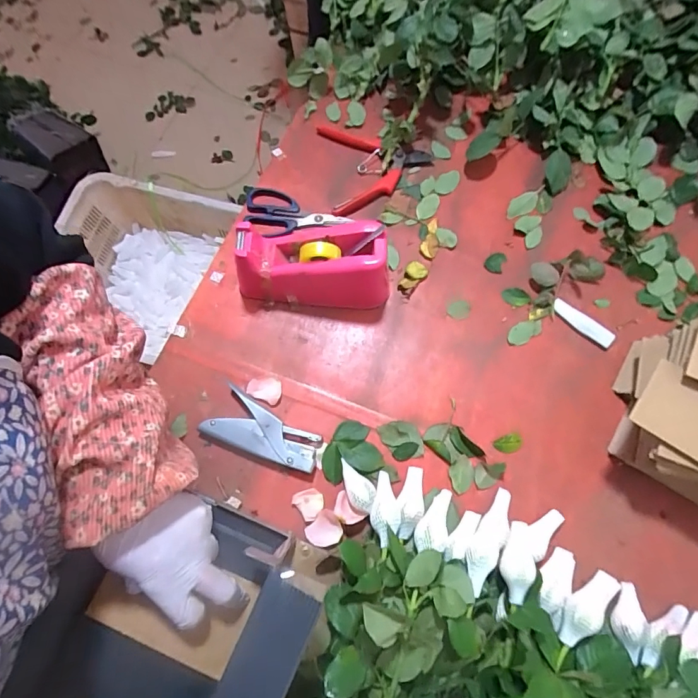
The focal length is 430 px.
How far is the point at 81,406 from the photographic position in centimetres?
31.0

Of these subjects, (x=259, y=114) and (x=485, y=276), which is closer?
(x=485, y=276)

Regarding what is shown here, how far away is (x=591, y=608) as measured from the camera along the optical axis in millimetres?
441

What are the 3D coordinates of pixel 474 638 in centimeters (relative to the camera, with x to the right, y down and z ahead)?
(12.2, 28.3, 40.9)

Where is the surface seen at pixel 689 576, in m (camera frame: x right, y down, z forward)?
(0.400, 0.268, 0.499)

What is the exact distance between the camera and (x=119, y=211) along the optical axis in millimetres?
1256

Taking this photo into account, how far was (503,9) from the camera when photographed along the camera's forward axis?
0.62 metres

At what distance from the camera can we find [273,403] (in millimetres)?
564

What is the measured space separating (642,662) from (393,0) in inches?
37.82

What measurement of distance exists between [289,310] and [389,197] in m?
0.23

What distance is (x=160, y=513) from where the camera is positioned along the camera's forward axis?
33.9 cm

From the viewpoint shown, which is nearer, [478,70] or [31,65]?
[478,70]

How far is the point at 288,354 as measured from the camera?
1.925 feet

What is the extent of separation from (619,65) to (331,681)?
2.941 ft

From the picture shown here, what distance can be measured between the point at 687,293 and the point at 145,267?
1344 mm

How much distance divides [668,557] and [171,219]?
1340 mm

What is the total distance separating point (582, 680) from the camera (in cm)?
43.5

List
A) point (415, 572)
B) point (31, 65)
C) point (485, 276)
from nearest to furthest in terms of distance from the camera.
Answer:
point (415, 572), point (485, 276), point (31, 65)

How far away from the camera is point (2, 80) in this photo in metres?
1.38

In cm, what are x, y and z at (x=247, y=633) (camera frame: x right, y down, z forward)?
(-8.1, 22.6, 33.1)

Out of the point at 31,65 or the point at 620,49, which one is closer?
the point at 620,49

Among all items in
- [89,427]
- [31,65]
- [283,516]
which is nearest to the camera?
[89,427]

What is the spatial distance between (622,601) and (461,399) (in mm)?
281
